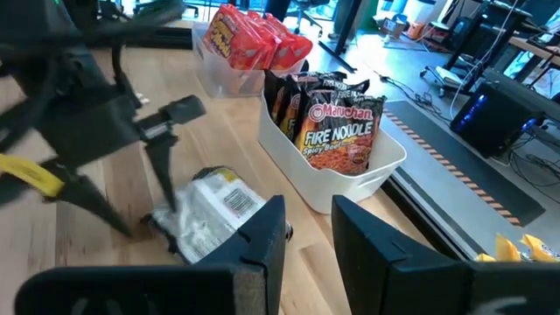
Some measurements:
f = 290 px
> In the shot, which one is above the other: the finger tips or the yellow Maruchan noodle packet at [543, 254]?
the finger tips
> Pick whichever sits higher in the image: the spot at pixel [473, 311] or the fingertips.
the fingertips
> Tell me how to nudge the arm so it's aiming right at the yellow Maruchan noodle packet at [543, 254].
right by 22.9 cm; down by 12.0 cm
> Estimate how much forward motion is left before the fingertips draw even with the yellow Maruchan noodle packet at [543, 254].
about 11.9 cm
